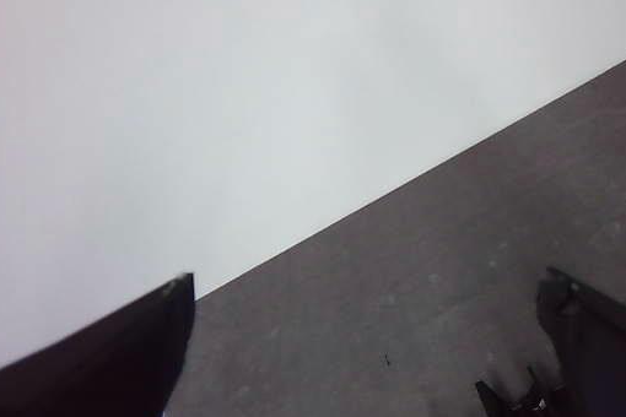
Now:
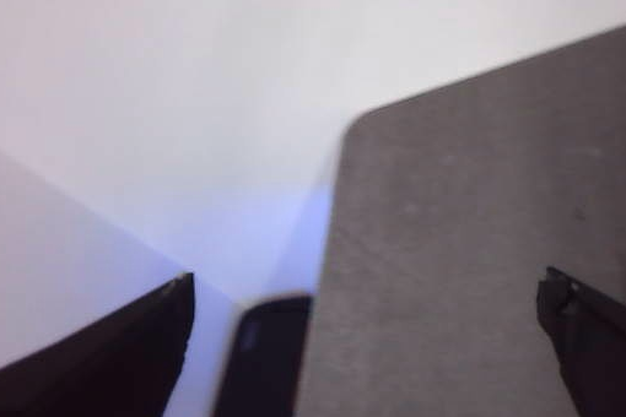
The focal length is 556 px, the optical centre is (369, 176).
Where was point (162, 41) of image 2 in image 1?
out of view
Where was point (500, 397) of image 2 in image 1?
out of view
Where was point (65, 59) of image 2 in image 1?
out of view
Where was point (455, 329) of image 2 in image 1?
out of view
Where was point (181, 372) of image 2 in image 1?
on the gripper
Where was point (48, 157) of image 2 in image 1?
out of view
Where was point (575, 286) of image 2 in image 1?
on the gripper
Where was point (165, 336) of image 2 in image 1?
on the gripper
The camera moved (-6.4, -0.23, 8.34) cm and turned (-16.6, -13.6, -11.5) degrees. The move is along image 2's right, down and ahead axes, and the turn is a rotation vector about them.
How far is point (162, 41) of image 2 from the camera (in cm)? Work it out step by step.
Same point in image 1: out of view, so can't triangulate
Depth by eye ≈ 80.4 cm
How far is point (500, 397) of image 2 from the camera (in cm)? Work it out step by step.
Same point in image 1: out of view, so can't triangulate
Depth by eye ≈ 48.4 cm
